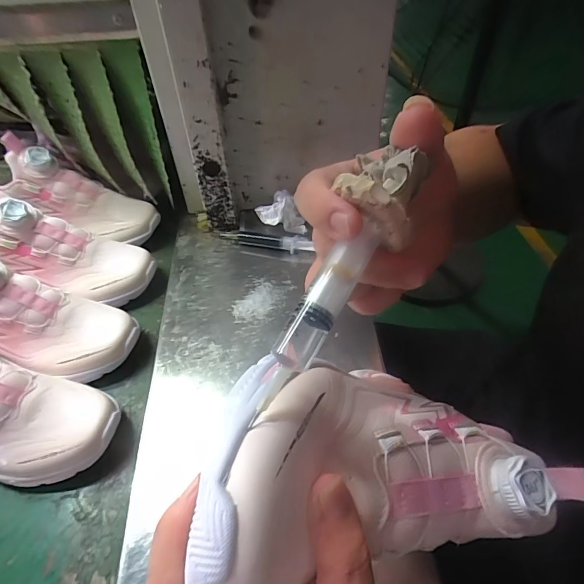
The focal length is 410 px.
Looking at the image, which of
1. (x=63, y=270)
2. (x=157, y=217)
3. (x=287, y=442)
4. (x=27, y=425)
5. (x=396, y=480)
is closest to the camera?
(x=287, y=442)

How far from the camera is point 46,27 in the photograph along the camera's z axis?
1.337 feet

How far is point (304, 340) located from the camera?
165mm

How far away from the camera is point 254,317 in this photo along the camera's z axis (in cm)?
45.8

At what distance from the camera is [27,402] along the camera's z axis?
362mm

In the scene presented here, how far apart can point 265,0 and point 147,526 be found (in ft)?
1.58

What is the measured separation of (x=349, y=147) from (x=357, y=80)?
87 mm

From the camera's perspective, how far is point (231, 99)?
470mm

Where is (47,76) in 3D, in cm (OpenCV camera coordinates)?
(-26.4, -23.3, 44.1)

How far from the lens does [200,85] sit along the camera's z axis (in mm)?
414

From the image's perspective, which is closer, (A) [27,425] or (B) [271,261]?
(A) [27,425]

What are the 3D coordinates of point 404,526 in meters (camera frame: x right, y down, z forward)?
(0.050, 0.104, 0.181)

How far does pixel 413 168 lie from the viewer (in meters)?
0.17

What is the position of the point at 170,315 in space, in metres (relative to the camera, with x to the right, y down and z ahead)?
(-0.139, 0.027, 0.466)

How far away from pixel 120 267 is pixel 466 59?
32.35 inches

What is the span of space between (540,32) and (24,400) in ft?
3.56

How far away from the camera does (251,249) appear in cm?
53.5

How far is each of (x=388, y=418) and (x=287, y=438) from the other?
3.02 inches

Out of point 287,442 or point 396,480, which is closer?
point 287,442

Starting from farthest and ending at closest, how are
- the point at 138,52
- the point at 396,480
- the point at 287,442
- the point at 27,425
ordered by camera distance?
the point at 138,52 > the point at 27,425 > the point at 396,480 > the point at 287,442

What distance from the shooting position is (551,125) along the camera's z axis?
34.1 cm

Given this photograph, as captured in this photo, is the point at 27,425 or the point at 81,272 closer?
the point at 27,425

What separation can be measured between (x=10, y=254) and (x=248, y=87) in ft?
1.09
